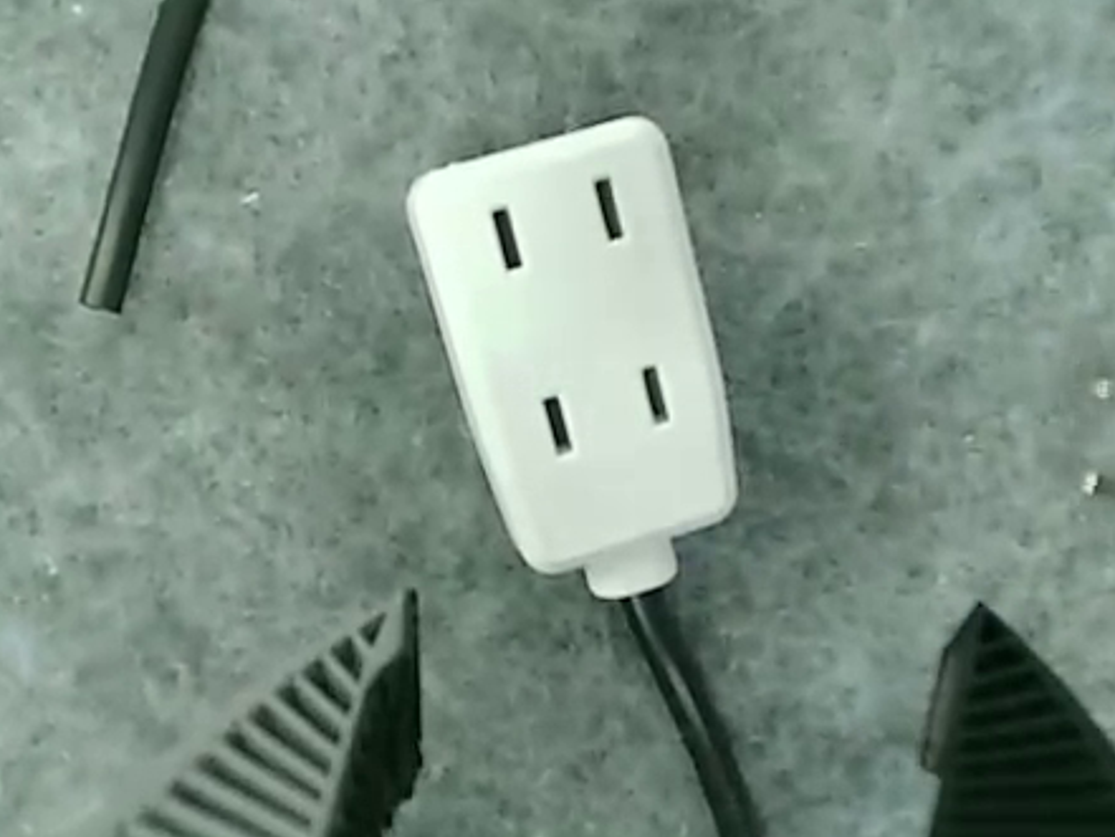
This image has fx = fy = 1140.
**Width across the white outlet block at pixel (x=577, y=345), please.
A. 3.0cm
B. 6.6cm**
A.

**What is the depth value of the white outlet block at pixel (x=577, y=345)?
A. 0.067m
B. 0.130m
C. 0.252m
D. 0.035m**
B.

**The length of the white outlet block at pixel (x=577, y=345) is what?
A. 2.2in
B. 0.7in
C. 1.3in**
A.

